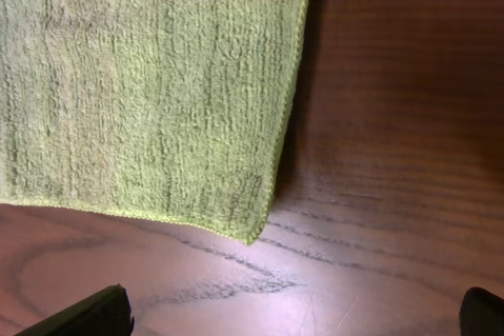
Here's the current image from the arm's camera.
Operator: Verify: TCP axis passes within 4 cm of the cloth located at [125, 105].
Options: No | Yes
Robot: No
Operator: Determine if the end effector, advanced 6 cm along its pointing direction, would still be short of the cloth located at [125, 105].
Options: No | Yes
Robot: Yes
